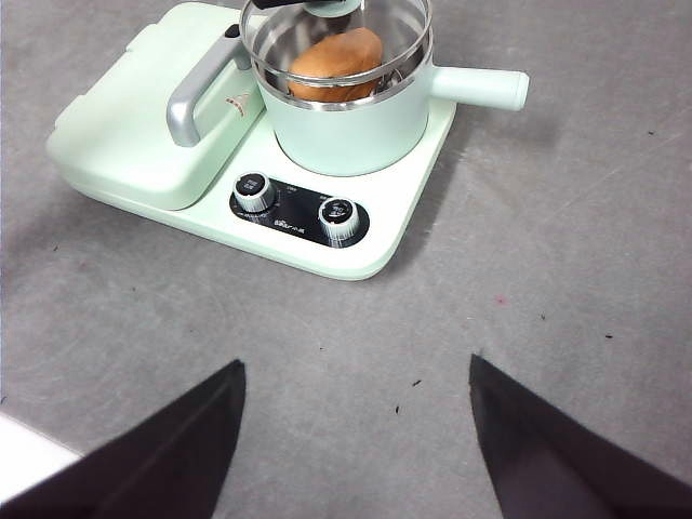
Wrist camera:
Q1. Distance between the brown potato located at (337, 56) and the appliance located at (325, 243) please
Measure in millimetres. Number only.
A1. 159

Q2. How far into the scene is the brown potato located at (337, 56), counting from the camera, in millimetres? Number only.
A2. 414

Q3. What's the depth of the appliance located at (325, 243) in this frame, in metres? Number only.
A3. 0.414

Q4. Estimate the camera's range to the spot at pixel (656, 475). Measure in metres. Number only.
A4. 0.072

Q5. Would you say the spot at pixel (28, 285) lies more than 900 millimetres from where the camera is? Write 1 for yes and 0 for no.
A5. 0

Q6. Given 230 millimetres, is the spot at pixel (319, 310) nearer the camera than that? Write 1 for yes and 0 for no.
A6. 0

